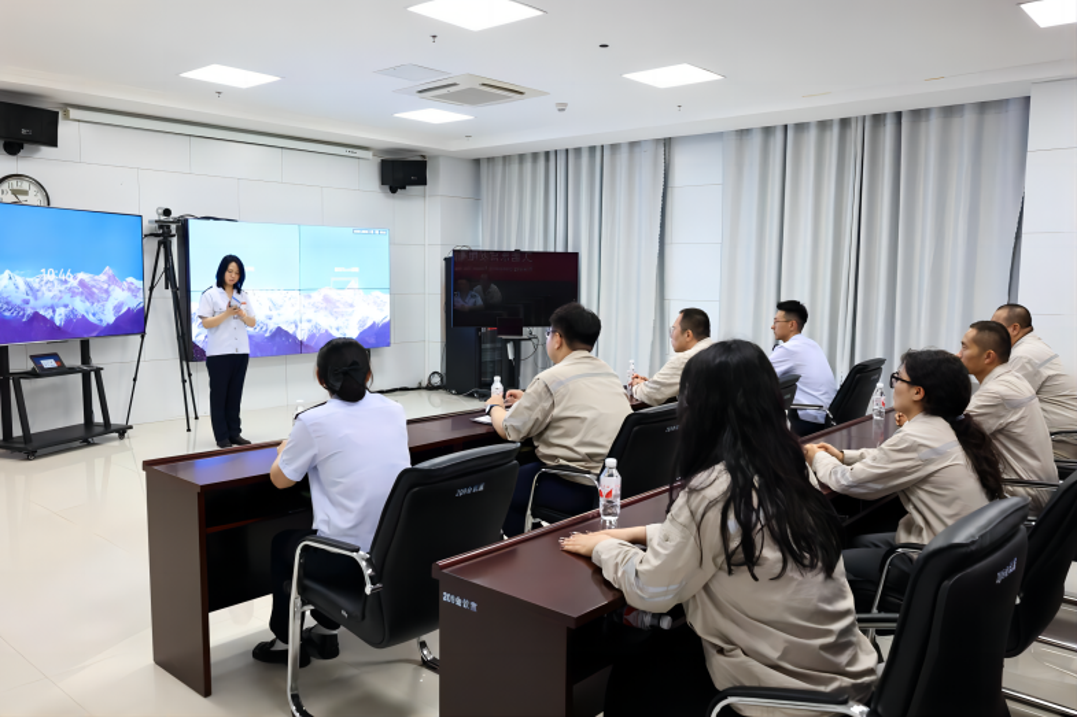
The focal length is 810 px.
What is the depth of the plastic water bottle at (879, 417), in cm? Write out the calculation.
Opposite edges: (877, 381), (877, 447)
True size ~ 34.2 cm
Apparent size = 447 - 381 = 66 px
Depth = focal length * true size / apparent size = 810 * 34.2 / 66 = 419.7 cm
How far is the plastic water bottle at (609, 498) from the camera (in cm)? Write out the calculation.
Opposite edges: (609, 457), (609, 529)
True size ~ 20.9 cm
Apparent size = 529 - 457 = 72 px
Depth = focal length * true size / apparent size = 810 * 20.9 / 72 = 235.1 cm
